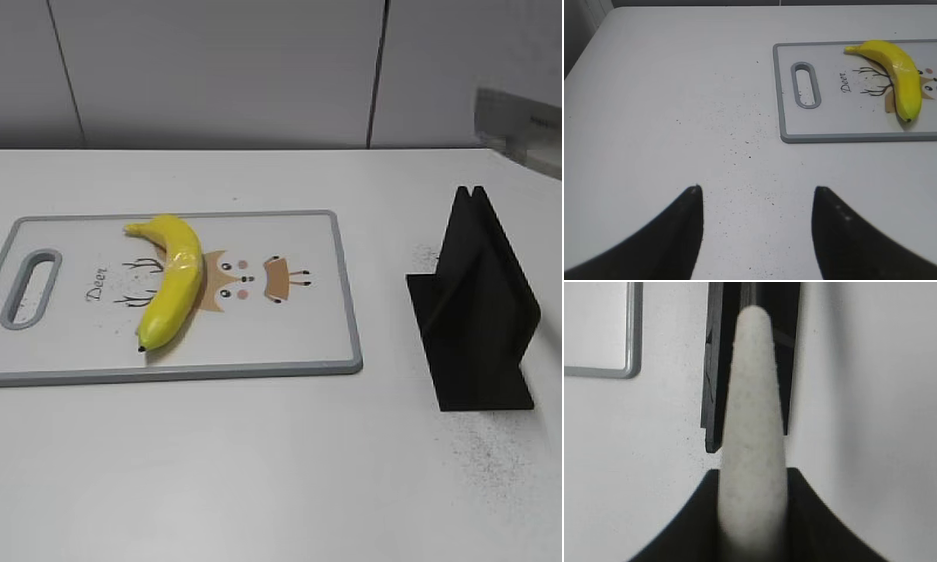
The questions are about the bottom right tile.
Estimate the camera's range to the black knife stand seen at (716, 366). About 208mm.
What's the camera's distance to the spot at (741, 489)? 92mm, roughly.
Is the spot at (698, 561) farther from the camera than the spot at (607, 473)? Nope
Tell me the distance from the viewpoint to the spot at (712, 407). Maybe 215mm.
Can you measure the spot at (607, 473) to the black knife stand seen at (716, 366)? It comes to 206mm.
